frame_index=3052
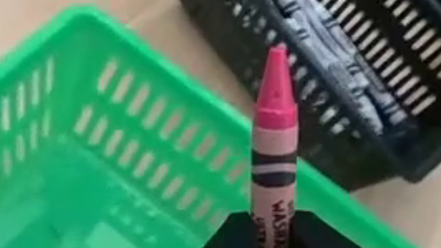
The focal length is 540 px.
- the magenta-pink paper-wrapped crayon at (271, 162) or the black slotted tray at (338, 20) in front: magenta-pink paper-wrapped crayon
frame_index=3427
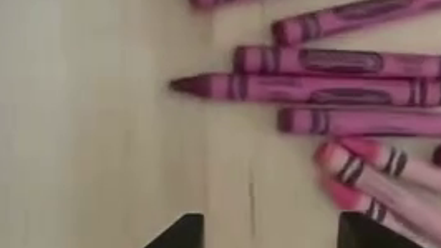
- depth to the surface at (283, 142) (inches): 7
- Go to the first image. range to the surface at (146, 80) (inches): 7
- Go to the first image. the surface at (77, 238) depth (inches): 8
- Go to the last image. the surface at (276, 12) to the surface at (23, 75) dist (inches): 3
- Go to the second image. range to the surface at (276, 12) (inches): 7
